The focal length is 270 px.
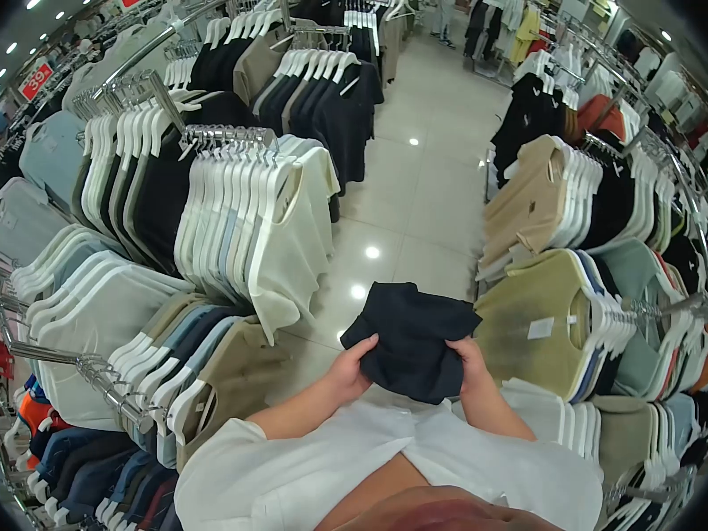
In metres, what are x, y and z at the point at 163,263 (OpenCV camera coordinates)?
(-0.441, -0.005, 0.519)

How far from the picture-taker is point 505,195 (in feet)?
3.242

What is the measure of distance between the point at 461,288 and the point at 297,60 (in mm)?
1365

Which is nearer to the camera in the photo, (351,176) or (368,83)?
(368,83)

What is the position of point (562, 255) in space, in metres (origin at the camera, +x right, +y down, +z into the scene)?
(0.599, -0.030, 0.615)

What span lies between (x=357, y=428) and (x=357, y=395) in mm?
122

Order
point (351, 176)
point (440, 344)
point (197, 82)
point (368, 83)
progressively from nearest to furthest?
point (440, 344) → point (197, 82) → point (368, 83) → point (351, 176)

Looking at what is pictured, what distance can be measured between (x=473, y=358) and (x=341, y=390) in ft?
0.716

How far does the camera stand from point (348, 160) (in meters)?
1.112

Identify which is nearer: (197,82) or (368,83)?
(197,82)

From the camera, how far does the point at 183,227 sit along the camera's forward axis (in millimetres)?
544

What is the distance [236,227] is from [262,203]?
0.079 m

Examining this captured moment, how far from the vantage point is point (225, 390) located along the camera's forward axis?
1.713ft

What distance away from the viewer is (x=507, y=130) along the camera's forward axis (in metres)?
1.112

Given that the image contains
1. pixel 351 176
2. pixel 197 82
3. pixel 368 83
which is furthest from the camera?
pixel 351 176

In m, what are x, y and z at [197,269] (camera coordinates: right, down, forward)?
(-0.356, 0.008, 0.549)

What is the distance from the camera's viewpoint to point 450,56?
6.852 feet

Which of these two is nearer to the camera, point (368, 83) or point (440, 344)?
point (440, 344)

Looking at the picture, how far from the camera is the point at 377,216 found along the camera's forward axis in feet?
5.329

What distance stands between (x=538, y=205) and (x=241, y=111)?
3.226 ft

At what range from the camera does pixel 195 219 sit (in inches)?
21.61

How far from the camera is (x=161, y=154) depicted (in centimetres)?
42.4

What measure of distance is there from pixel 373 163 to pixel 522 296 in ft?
4.502
